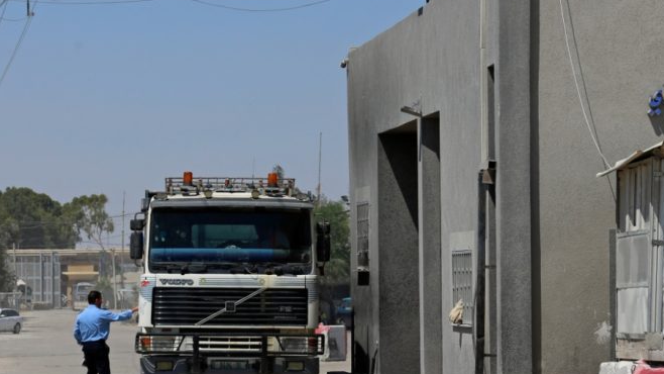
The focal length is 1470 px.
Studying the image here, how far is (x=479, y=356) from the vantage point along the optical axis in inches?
599

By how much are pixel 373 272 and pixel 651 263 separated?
7.54 meters

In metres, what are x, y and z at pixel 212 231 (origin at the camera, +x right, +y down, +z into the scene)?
(-1.63, 0.61, 19.97)

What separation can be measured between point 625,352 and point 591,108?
252 centimetres

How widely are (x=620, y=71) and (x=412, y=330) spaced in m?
6.61

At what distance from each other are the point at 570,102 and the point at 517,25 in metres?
0.95

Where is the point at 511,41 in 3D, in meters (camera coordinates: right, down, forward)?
(1.81, -1.46, 14.82)

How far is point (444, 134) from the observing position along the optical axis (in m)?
17.3

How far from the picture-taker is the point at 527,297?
48.4 ft

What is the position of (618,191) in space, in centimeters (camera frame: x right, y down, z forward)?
(287, 5, 1469)

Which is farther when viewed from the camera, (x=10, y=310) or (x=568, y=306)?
(x=10, y=310)

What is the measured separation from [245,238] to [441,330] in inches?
130

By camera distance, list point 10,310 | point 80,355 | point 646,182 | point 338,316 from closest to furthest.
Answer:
point 646,182 → point 338,316 → point 80,355 → point 10,310

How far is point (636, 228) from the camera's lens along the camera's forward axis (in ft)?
46.1

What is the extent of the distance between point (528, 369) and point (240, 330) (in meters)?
6.06

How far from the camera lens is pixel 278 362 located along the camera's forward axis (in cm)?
1988

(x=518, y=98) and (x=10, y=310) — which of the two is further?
(x=10, y=310)

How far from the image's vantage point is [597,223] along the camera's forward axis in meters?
14.8

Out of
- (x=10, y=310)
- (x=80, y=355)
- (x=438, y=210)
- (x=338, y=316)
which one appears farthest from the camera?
(x=10, y=310)

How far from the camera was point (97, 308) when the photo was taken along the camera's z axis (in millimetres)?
20700

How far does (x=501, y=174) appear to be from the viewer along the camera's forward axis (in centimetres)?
1472

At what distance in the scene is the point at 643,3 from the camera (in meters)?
14.9

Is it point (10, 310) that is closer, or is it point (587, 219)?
point (587, 219)
